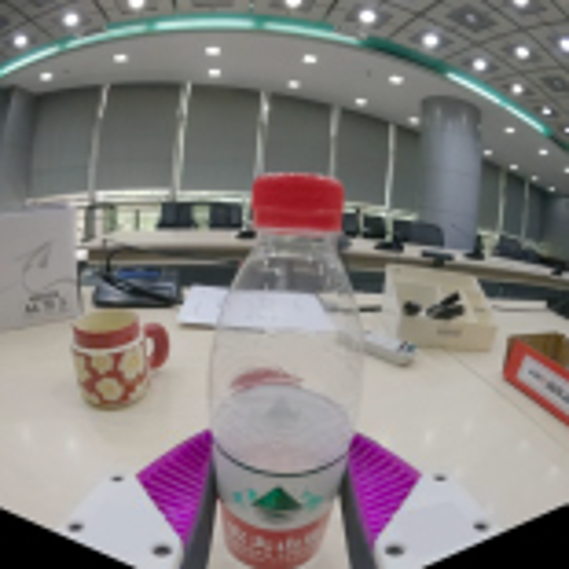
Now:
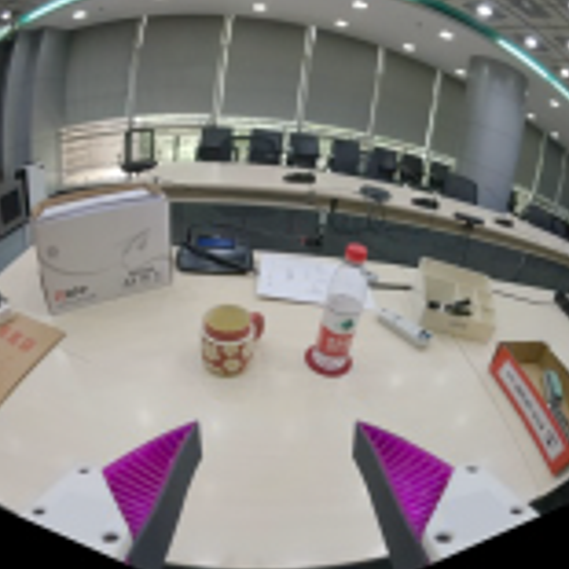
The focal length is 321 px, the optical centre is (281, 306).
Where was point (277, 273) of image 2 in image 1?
[207, 302]
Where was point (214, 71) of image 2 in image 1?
[173, 143]
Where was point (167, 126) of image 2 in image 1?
[128, 203]
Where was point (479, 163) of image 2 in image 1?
[440, 208]
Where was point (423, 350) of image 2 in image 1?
[409, 367]
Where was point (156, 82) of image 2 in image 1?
[116, 155]
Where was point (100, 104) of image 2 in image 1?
[64, 177]
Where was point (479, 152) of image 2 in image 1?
[439, 197]
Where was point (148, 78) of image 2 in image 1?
[109, 151]
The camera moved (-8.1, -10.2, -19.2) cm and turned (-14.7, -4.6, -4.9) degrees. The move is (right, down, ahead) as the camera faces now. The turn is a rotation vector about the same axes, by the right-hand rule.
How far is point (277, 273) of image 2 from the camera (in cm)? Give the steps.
In image 1: (207, 302)
Lens distortion: small
Without the rotation = (207, 302) rotated by (14.7, 4.6, 4.9) degrees = (236, 213)
Disparity in y = 213 - 273 = -60 px
Pixels from centre = 213 - 306 = -93 px
Depth = (focal length × move down - pixels from centre × move ahead) / disparity = (321 × (-10.2) - (-93) × (-19.2)) / (-60) = (-3274.2 - 1785.6) / (-60) = -5059.8 / (-60) = 84.3 cm
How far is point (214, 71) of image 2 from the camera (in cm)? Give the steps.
In image 1: (173, 143)
Lens distortion: too large to triangulate
Estimated depth ≈ 394.0 cm
